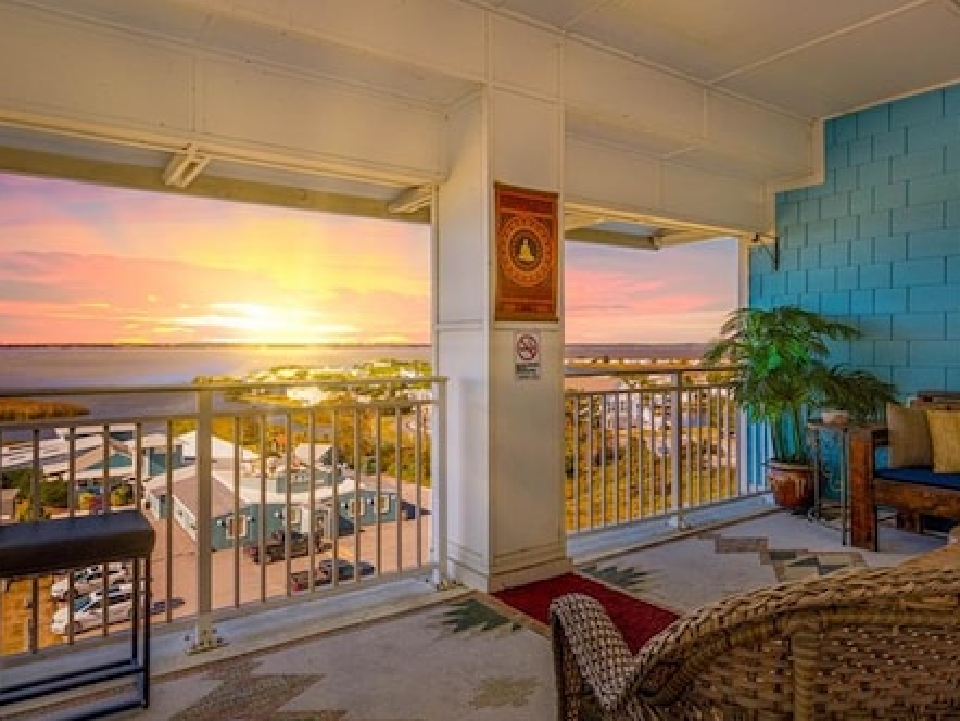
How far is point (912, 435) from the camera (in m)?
3.797
